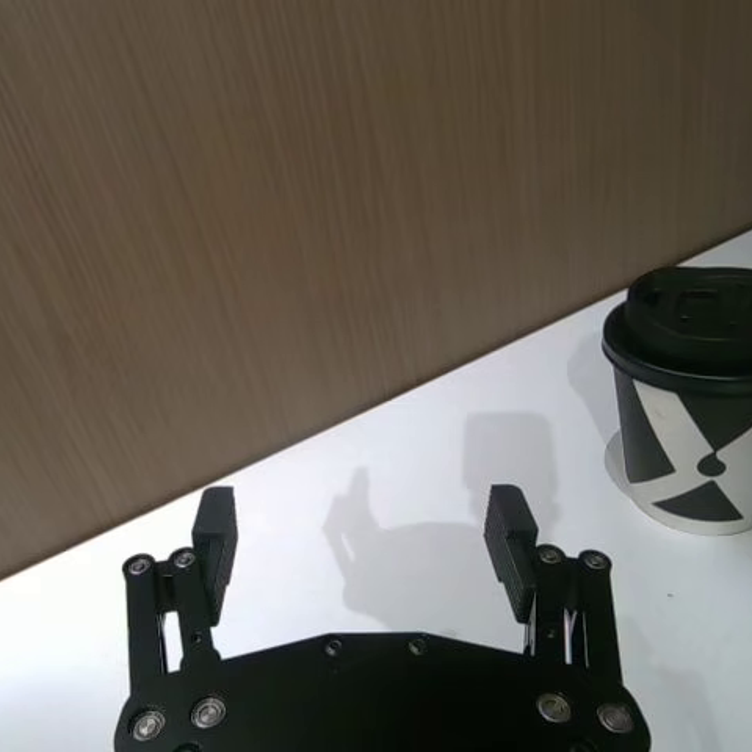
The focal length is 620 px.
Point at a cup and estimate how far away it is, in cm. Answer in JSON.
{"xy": [723, 353], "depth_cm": 23.3}
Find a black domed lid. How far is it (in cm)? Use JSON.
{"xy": [694, 329], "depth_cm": 24.4}
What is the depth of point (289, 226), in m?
0.365
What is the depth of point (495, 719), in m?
0.094
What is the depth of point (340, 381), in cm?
42.6
